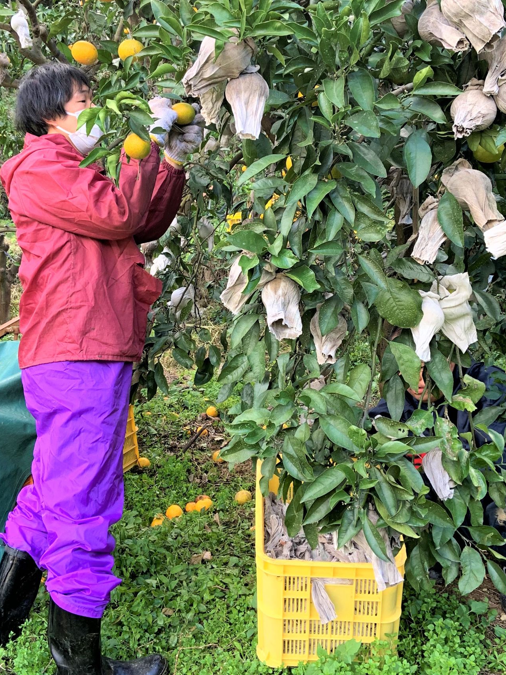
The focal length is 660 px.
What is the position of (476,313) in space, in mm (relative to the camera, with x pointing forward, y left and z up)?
(1466, -489, 55)

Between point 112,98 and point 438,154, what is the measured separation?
24.6 inches

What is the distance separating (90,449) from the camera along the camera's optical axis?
1766mm

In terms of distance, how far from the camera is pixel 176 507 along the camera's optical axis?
2.59 metres

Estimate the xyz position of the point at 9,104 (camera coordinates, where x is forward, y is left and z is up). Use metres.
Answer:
(3.85, 1.49, 1.42)

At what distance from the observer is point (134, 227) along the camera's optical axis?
1.66 metres

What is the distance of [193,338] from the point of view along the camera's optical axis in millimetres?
2376

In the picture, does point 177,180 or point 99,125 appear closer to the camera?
point 99,125

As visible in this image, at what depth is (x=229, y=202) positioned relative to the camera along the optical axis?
197 cm

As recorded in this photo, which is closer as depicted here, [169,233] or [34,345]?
[34,345]

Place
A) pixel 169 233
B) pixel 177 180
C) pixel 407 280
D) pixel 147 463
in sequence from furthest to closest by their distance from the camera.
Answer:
pixel 147 463 > pixel 169 233 > pixel 177 180 > pixel 407 280

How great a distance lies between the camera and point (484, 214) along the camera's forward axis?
3.96ft

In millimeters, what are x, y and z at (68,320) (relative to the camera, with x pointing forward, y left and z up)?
(1743, 498, 46)

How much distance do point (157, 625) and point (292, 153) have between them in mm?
1625

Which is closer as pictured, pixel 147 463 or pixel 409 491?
pixel 409 491

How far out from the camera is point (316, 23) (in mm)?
1014

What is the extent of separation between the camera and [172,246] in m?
2.20

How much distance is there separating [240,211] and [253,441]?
96 cm

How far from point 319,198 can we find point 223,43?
0.96 feet

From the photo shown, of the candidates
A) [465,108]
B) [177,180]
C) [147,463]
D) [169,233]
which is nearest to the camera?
[465,108]

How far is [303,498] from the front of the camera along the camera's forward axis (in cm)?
134

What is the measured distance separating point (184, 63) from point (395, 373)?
73 cm

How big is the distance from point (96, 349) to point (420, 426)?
884mm
